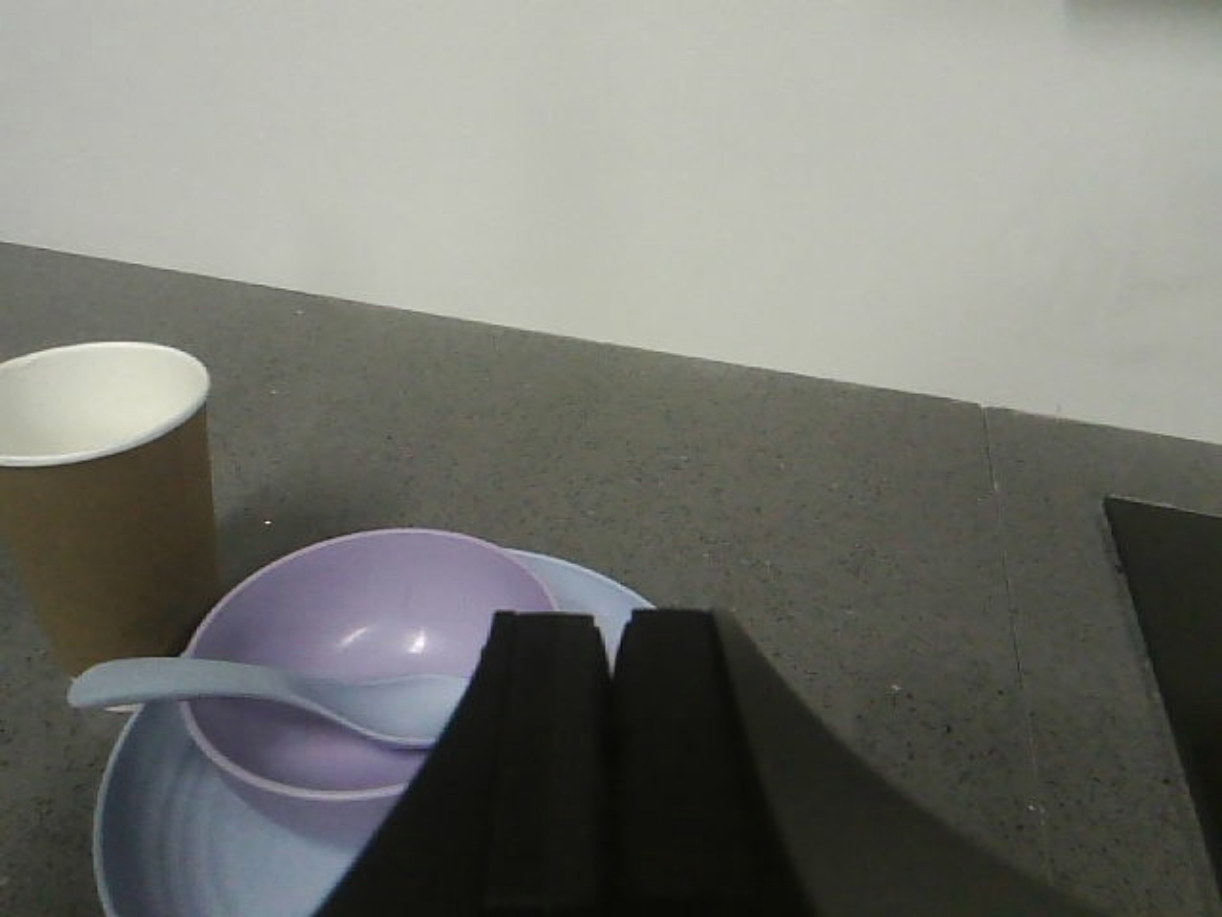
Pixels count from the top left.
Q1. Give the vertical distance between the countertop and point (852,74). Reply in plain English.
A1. It's 7.9in up.

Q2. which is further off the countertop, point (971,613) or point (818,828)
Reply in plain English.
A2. It's point (818,828).

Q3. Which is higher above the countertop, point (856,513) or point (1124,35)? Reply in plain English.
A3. It's point (1124,35).

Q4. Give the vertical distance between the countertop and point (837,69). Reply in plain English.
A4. It's 8.0in up.

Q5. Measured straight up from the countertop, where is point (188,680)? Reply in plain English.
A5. Its height is 2.7in.

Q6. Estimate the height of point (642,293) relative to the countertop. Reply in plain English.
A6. Its height is 1.6in.

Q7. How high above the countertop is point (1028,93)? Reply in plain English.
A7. It's 7.9in up.

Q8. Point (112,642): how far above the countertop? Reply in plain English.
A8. It's 1.5in up.

